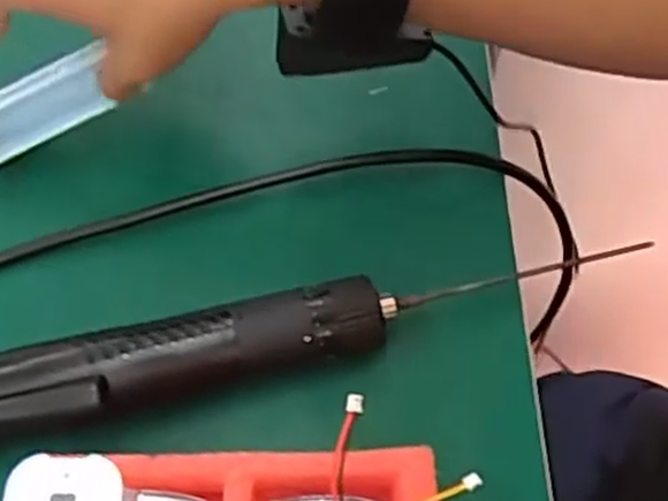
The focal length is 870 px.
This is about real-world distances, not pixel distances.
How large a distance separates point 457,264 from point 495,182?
4.5cm

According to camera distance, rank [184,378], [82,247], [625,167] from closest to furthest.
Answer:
[184,378] < [82,247] < [625,167]

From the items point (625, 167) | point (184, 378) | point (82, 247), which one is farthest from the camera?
point (625, 167)

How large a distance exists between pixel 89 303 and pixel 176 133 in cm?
11.3

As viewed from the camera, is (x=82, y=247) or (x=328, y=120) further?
(x=328, y=120)

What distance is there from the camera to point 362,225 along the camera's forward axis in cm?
43.2

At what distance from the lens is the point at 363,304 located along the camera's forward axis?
37.5cm

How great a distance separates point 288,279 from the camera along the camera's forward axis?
435mm

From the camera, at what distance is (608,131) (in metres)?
0.628

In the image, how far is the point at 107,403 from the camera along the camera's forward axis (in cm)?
35.0

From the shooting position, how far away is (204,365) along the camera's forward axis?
1.179 ft

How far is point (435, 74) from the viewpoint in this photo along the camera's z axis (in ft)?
1.551

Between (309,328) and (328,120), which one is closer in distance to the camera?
(309,328)

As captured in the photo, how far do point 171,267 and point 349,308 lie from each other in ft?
0.331

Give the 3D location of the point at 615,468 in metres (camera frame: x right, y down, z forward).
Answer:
(0.150, 0.116, 0.472)

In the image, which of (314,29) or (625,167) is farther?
(625,167)

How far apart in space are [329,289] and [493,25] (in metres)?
0.132

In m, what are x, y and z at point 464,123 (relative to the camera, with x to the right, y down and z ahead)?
(0.075, -0.073, 0.494)

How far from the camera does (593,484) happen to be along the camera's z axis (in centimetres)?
46.8

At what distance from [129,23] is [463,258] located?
19.8 cm

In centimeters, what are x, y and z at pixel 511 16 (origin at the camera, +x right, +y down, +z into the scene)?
(7.4, -9.7, 35.8)

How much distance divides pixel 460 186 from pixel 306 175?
0.077m

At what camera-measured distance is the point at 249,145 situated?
48.8cm
